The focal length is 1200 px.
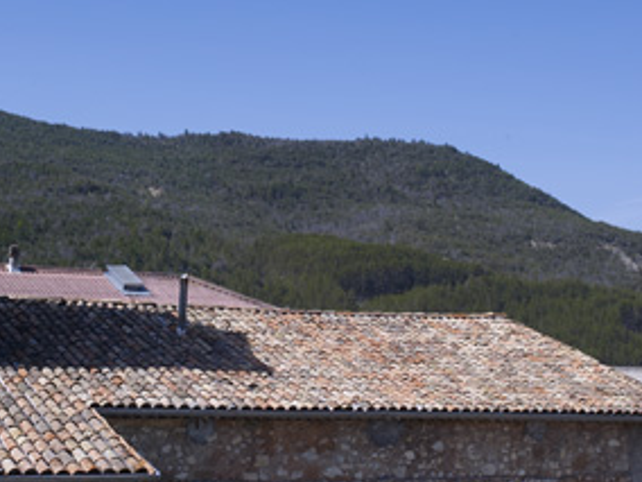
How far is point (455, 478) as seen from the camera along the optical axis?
1763cm

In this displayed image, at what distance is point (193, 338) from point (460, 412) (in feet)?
13.5

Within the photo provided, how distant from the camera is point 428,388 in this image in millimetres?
18015

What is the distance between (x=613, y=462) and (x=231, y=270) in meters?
49.0

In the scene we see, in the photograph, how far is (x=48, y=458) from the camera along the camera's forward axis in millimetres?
13161

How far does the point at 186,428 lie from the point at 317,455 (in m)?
1.99

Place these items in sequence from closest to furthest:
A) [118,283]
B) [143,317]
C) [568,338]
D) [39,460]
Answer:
1. [39,460]
2. [143,317]
3. [118,283]
4. [568,338]

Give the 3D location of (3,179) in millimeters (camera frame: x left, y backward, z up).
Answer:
(19495, -72173, 3735)

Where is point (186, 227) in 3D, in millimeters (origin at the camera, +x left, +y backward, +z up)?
(8334, -73604, 824)

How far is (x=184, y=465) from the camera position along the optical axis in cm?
1562

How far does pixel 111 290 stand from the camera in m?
36.3

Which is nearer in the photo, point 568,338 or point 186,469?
point 186,469

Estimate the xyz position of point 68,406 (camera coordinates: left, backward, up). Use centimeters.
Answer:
(311, -1457, -204)

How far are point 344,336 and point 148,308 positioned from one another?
3.32 meters

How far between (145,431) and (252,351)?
121 inches

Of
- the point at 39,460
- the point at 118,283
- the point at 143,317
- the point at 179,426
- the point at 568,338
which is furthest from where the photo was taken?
the point at 568,338

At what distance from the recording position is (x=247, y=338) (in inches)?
741

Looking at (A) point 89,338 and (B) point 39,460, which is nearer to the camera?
(B) point 39,460

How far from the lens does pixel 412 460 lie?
17302 mm

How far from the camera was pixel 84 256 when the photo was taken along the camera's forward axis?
2402 inches

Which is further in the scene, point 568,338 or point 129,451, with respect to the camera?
point 568,338

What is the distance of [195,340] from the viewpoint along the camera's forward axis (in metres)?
18.1

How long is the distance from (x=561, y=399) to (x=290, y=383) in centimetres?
446
